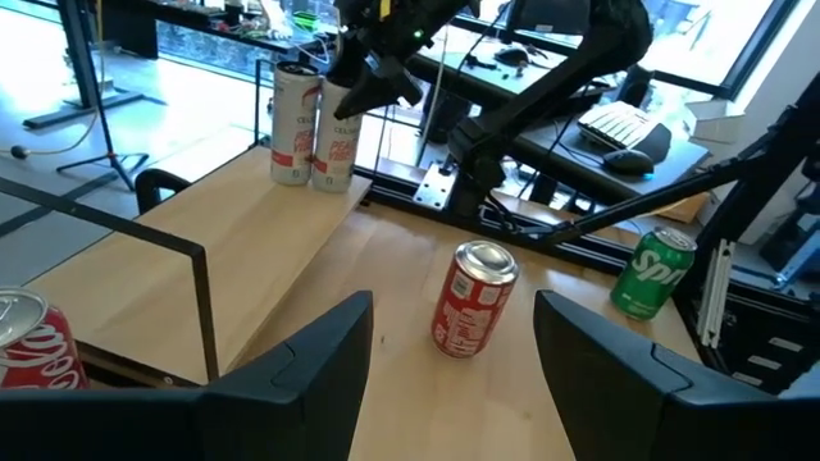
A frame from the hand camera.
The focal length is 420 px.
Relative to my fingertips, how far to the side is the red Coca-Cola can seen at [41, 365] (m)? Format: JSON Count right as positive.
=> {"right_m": -0.233}
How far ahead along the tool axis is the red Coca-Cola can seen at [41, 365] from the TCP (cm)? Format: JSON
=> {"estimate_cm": 10.7}
